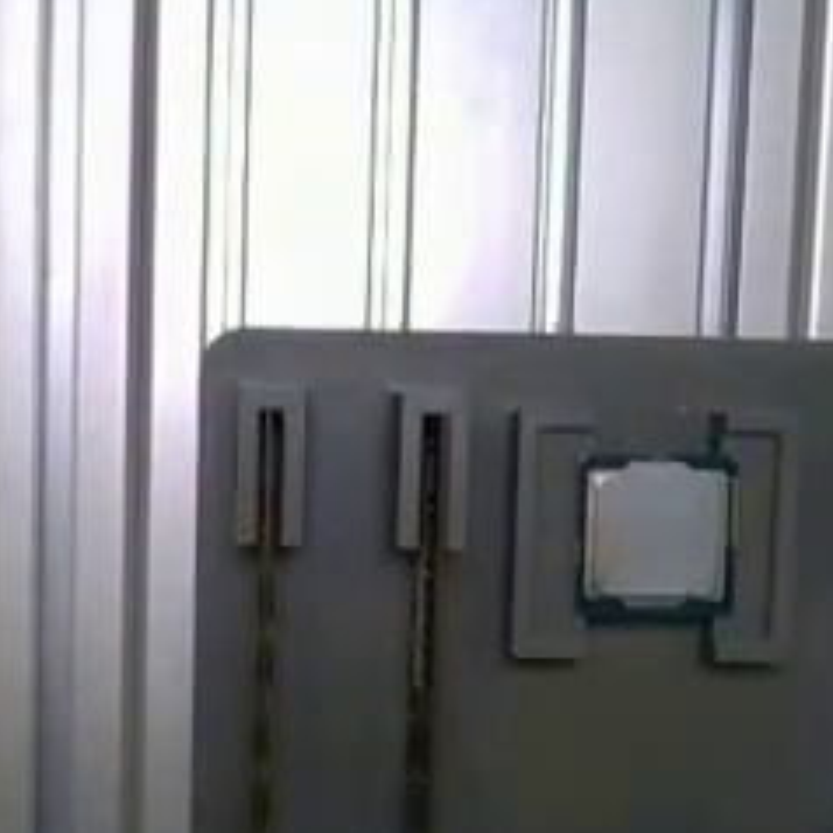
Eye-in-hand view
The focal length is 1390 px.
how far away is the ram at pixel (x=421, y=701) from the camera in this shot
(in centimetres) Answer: 32.6 centimetres.
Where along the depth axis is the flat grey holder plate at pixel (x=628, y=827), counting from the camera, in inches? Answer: 13.0 inches.
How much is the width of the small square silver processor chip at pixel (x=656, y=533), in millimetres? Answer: 33 millimetres.
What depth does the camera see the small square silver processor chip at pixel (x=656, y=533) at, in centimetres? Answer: 31.3 centimetres.
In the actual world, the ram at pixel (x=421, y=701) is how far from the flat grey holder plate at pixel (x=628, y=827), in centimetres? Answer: 5.9 centimetres.
